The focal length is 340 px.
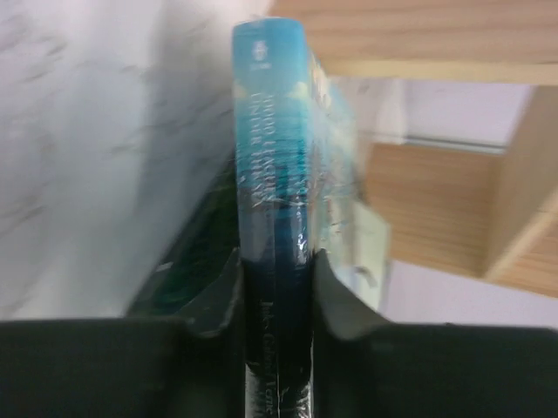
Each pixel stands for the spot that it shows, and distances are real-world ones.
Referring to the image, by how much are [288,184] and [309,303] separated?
4.2 centimetres

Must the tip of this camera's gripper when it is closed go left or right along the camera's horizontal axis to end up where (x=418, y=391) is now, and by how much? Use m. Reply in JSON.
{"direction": "right", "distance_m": 0.016}

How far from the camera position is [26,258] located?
122 millimetres

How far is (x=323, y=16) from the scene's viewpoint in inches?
8.22

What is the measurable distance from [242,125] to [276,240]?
0.133 feet

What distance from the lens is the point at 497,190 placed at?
0.468 m

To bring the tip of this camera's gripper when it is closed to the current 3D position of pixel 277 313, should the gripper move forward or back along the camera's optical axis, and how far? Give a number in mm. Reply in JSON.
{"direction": "back", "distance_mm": 33}

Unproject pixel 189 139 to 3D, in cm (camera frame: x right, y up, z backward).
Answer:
(-5.1, 3.9, -18.7)

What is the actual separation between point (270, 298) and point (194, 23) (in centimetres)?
14.3

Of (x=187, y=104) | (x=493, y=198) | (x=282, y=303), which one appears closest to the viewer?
(x=282, y=303)

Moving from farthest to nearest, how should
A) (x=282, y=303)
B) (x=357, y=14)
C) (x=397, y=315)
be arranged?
(x=397, y=315) → (x=357, y=14) → (x=282, y=303)

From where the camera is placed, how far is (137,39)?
0.475ft

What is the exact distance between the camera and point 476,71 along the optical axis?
0.170 meters

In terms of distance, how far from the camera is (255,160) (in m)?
0.115

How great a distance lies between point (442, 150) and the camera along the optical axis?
54.6 cm

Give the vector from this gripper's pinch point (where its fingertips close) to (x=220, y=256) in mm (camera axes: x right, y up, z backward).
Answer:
(-35, -8, -50)

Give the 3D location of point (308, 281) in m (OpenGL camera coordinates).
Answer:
(0.009, -0.025, -0.119)

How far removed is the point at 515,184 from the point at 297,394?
0.377 metres

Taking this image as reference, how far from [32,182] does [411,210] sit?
19.47 inches

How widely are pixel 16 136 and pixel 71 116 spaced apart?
0.021m

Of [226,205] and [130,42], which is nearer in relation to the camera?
[130,42]

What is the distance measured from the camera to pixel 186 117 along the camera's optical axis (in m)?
0.181

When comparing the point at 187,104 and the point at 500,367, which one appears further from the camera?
the point at 187,104

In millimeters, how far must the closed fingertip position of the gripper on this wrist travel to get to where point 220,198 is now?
66

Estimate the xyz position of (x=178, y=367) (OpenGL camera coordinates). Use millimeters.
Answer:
(-16, -24, -51)

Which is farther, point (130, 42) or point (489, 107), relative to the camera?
point (489, 107)

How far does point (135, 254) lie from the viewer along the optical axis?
0.168 metres
